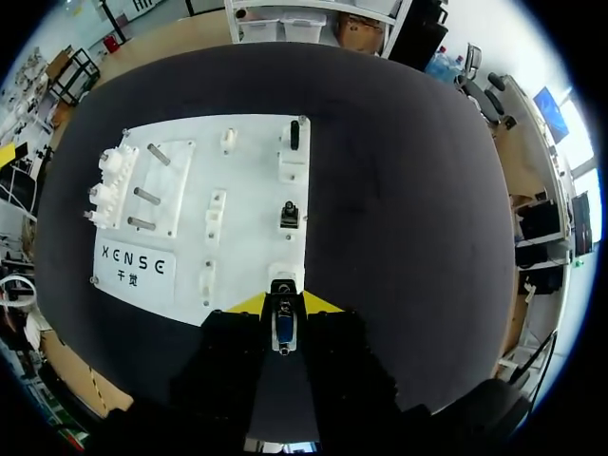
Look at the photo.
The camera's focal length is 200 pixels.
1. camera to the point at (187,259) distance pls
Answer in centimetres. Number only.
19.0
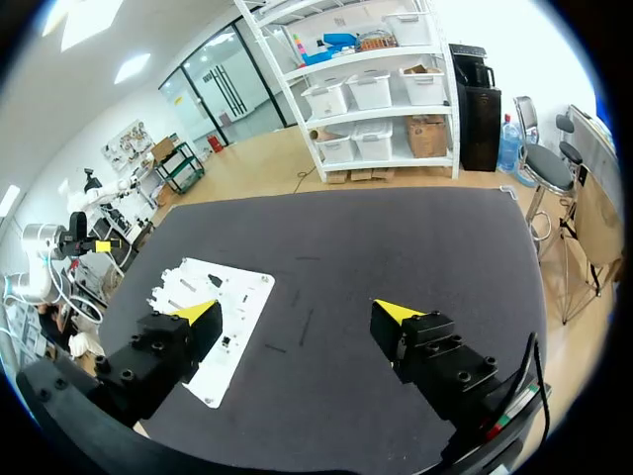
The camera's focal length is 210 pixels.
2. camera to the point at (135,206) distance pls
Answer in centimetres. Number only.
279.0
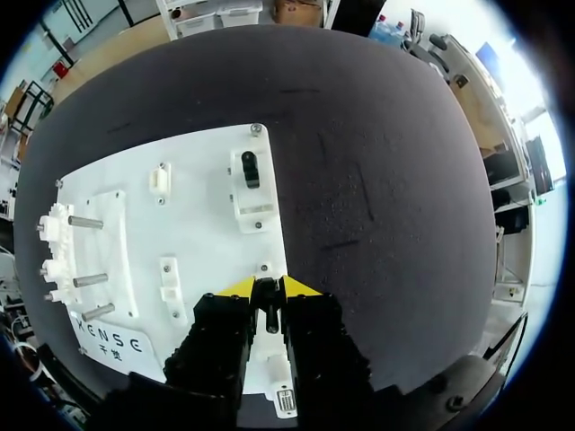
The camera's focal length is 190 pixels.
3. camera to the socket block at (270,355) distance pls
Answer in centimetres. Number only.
12.3
